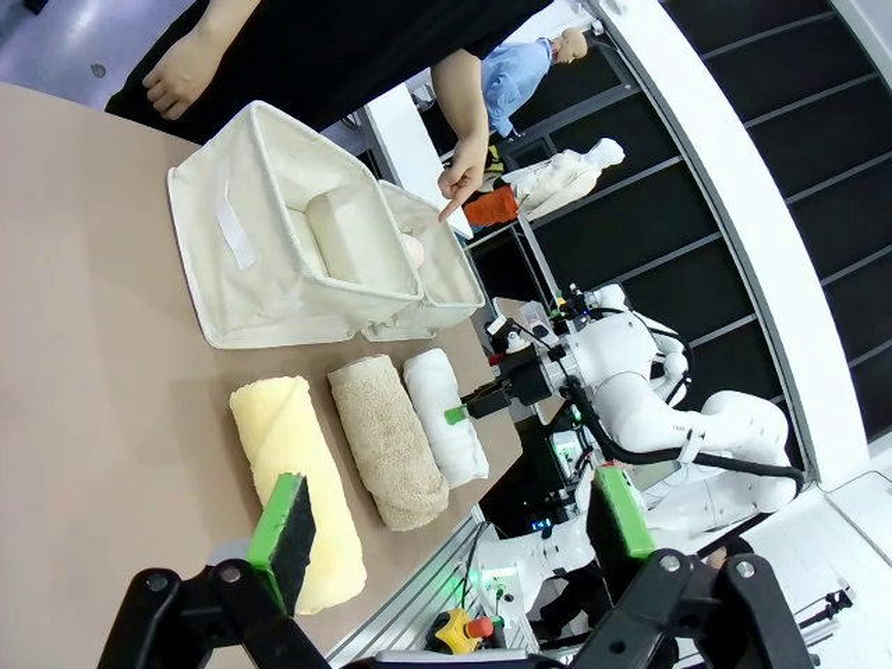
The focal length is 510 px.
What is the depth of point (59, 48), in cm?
113.9
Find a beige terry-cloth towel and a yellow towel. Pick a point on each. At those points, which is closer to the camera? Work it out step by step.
Beige terry-cloth towel: pixel (400, 474), depth ≈ 55.9 cm
Yellow towel: pixel (280, 432), depth ≈ 41.8 cm
Compare the depths: 41.8 < 55.9
Answer: yellow towel
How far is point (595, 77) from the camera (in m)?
3.894
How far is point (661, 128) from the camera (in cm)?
375.9
